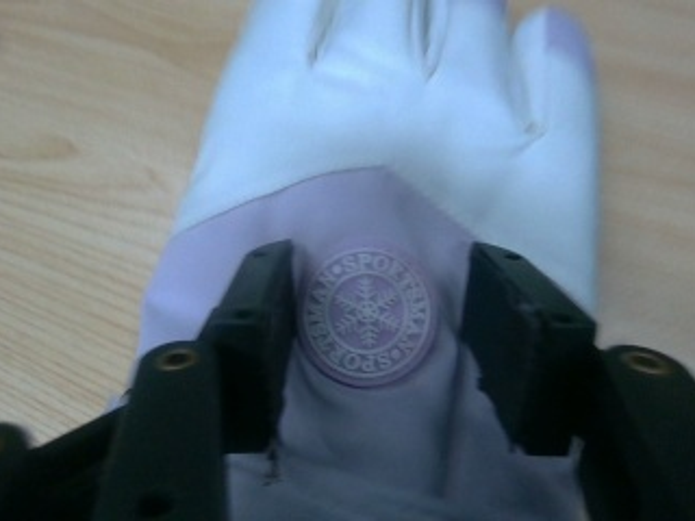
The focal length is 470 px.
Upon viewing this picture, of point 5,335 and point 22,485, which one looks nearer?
point 22,485

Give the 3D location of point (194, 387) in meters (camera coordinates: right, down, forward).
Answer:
(-0.020, 0.016, 0.060)

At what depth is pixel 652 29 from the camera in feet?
0.581

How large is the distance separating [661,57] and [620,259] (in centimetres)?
8.7

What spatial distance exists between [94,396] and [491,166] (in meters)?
0.119

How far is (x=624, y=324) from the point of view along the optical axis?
0.130 meters

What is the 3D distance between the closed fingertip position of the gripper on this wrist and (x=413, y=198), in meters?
0.025

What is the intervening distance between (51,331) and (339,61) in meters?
0.112

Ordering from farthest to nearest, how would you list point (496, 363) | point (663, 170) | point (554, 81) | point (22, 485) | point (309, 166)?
1. point (663, 170)
2. point (554, 81)
3. point (309, 166)
4. point (496, 363)
5. point (22, 485)

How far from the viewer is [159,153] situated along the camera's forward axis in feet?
0.527

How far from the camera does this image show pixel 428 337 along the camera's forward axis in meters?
0.091

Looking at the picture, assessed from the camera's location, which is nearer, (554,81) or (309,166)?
(309,166)

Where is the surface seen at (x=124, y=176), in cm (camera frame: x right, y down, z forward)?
(-7.5, -2.8, 15.7)

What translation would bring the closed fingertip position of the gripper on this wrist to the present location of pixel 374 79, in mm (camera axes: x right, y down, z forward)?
(1, -51, 4)

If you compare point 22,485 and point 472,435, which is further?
point 472,435

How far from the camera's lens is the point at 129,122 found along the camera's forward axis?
167 millimetres

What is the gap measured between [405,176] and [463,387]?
45 mm

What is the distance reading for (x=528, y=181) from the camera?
108 millimetres

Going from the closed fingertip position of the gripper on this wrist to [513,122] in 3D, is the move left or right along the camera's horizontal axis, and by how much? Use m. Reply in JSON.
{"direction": "right", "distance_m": 0.034}

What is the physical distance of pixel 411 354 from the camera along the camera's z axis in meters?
0.089

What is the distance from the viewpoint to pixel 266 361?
0.225 feet

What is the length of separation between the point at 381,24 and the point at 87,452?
11.7 cm

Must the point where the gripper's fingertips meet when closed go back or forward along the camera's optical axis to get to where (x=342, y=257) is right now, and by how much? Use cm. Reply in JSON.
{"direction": "back", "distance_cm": 1.9}

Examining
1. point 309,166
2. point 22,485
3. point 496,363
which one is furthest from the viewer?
point 309,166

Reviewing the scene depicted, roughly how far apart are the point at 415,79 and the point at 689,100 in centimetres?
11.0

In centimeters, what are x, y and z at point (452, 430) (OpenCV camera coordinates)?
(1.9, 3.1, 8.6)

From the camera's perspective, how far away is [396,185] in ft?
0.328
